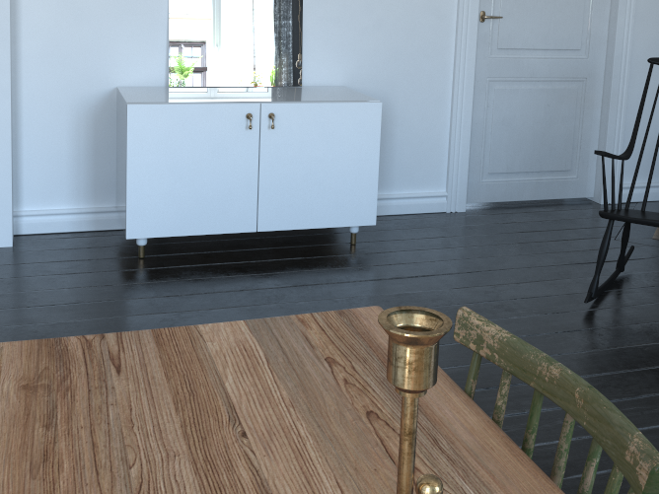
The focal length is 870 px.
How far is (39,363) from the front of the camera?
56.0 inches

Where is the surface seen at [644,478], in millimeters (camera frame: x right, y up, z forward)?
(348, -251, 1016)

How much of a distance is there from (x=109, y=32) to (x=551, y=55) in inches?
101

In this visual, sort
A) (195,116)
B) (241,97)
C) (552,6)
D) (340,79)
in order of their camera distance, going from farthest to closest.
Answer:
(241,97)
(552,6)
(340,79)
(195,116)

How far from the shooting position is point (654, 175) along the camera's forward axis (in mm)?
5458

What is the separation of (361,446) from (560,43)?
4282 millimetres

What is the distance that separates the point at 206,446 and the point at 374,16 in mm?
3684

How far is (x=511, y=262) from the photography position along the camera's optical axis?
4.23m

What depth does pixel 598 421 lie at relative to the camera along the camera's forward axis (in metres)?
1.16

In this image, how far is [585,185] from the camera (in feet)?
17.6

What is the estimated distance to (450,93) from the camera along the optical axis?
484 cm

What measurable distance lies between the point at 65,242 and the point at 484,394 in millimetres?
2260

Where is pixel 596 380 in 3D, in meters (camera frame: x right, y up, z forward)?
(0.91, -0.45, 3.09)

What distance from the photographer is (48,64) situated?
162 inches

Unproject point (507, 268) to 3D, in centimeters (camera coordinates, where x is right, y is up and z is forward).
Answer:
(83, -10, 415)

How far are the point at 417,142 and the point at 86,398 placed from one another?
373 cm

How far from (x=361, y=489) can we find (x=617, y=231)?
13.1 ft

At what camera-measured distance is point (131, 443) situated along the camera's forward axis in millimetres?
1216

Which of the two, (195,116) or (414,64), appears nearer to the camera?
(195,116)

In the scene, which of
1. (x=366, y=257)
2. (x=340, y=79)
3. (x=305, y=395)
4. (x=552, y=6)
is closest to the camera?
(x=305, y=395)

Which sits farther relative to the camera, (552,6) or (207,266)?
(552,6)

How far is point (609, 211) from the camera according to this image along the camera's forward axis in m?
3.71
